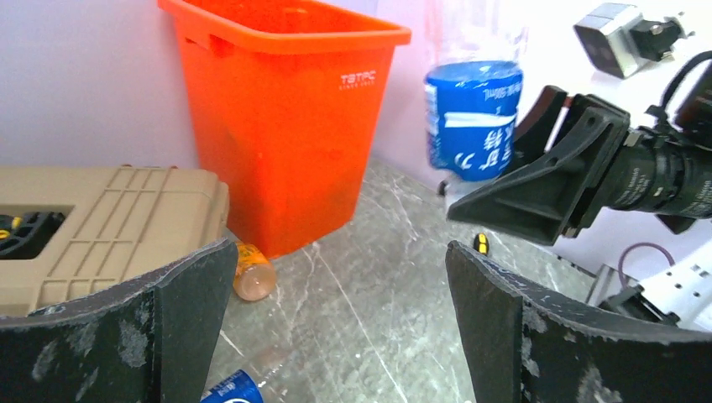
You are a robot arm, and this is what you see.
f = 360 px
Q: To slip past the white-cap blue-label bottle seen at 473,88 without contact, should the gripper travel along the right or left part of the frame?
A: Left
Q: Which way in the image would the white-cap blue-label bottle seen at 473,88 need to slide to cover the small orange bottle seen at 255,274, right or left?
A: Left
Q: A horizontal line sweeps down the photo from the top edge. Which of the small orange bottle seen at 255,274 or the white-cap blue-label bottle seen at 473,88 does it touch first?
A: The white-cap blue-label bottle
